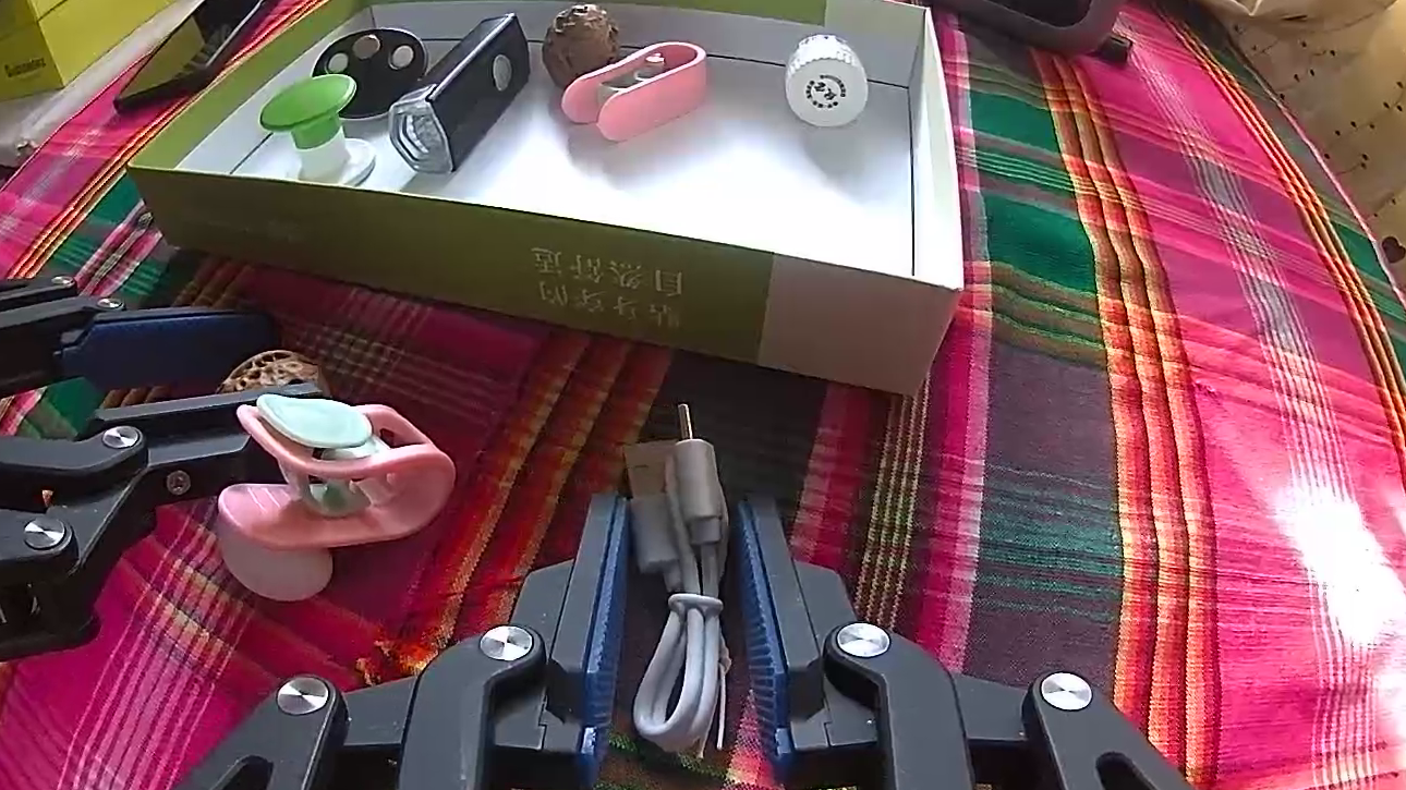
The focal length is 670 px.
[request] If the camera swivels sideways, in which direction, right or left, is the plaid cloth seen at x=1178, y=462 lost before it is ever centred?
[reply] left
[request] Turning the photo upside down by flipping it top to bottom, on which side would the plaid cloth seen at x=1178, y=462 appear, left or right?
[reply] right
